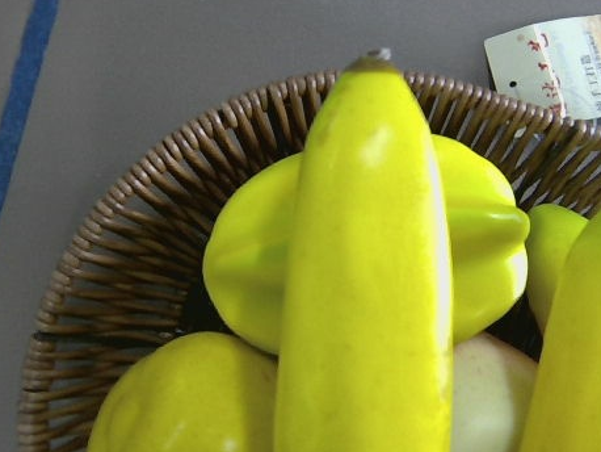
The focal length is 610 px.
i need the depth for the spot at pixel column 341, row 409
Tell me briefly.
Maybe 12.8 cm.
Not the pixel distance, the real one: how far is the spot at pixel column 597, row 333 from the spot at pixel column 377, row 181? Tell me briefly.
roughly 6.8 cm
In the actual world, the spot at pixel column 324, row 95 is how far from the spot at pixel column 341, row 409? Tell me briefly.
It's about 10.6 cm.
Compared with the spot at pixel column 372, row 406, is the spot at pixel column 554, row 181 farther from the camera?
yes
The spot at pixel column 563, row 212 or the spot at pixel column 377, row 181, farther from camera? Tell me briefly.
the spot at pixel column 563, row 212
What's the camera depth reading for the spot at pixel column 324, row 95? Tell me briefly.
About 19.7 cm from the camera.
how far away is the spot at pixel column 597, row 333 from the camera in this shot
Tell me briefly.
The spot at pixel column 597, row 333 sits about 15.0 cm away.
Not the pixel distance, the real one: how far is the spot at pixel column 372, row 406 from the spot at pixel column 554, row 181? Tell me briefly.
I'd say 13.0 cm.
